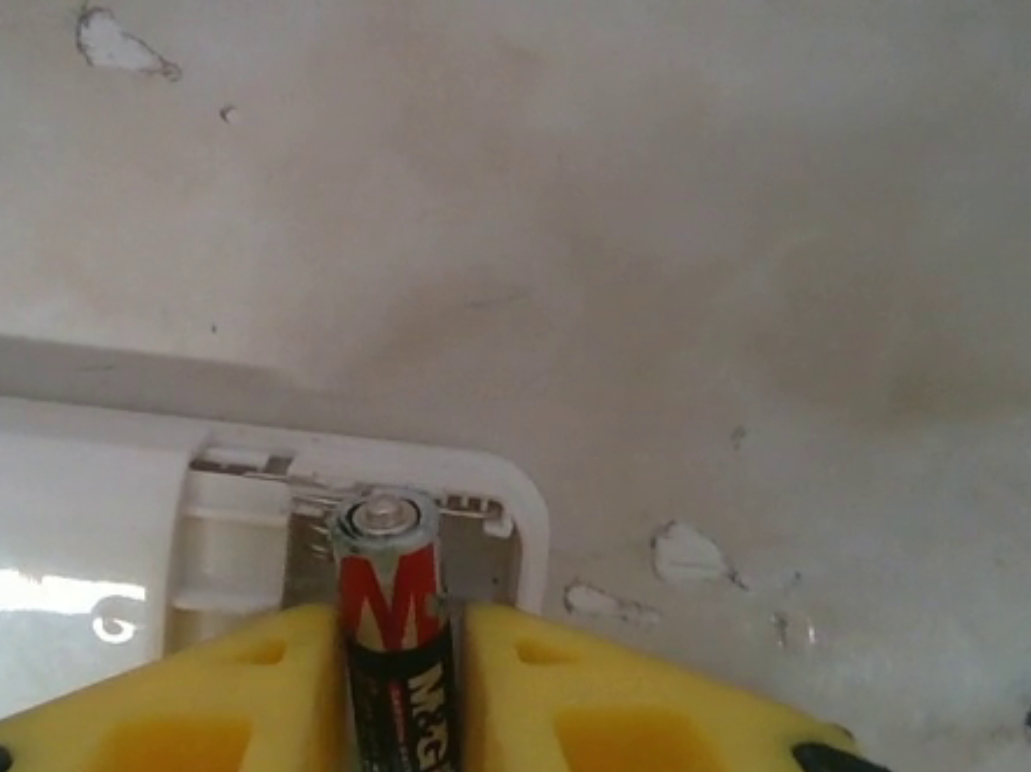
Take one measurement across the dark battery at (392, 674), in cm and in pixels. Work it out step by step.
True span ≈ 1.0 cm
Opposite edges: (347, 680), (454, 668)
Span in pixels = √((454 − 347)² + (680 − 668)²) = 108 px
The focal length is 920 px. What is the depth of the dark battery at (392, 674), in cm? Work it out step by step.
Depth = focal length × true span ÷ span in pixels = 920 × 1.0 ÷ 108 = 8.5 cm
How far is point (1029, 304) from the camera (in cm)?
9.3
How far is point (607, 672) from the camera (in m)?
0.075
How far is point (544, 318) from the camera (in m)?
0.097
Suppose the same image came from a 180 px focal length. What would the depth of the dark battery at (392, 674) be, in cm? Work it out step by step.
Depth = focal length × true span ÷ span in pixels = 180 × 1.0 ÷ 108 = 1.7 cm
